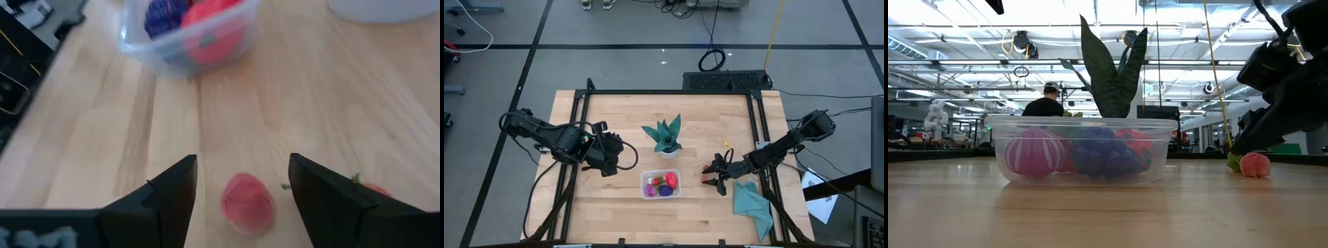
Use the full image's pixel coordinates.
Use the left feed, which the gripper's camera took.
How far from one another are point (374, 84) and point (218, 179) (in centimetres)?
12.1

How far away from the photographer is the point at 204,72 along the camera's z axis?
0.210 meters

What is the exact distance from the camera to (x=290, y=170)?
104 mm

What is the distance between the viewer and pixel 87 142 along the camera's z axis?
0.679 ft

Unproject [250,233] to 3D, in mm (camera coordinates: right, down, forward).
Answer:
(16, 60, 122)

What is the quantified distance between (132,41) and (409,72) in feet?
0.690

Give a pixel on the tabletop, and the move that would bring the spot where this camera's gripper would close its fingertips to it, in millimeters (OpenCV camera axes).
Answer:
[329,89], offset (66, -43, 47)

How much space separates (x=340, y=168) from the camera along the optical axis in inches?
4.96

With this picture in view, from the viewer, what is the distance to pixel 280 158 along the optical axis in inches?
5.54

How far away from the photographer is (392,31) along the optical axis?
0.548ft

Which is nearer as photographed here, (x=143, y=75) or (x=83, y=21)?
(x=143, y=75)

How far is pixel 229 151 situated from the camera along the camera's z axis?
155mm

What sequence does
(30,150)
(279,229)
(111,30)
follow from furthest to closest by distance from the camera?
(111,30) → (30,150) → (279,229)

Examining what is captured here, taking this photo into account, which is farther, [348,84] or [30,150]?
[30,150]

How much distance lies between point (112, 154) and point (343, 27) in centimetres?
22.2

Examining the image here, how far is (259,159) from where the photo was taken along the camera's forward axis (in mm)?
145

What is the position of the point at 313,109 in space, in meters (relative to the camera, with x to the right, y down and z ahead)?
(0.063, -0.011, 0.152)

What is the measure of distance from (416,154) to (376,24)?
0.371ft
